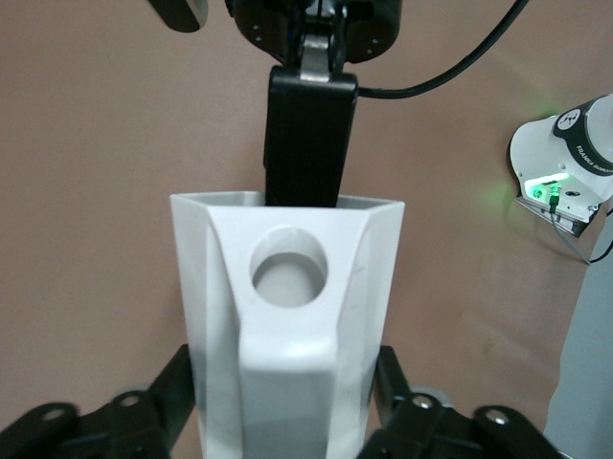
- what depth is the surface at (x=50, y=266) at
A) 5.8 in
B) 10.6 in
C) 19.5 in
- C
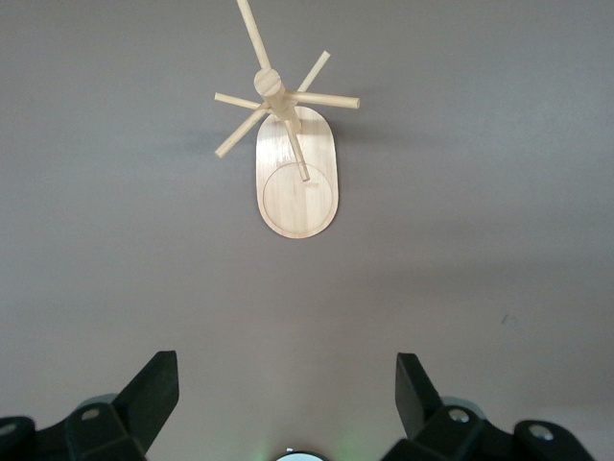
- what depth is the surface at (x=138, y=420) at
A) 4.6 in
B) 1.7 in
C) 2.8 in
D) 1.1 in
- A
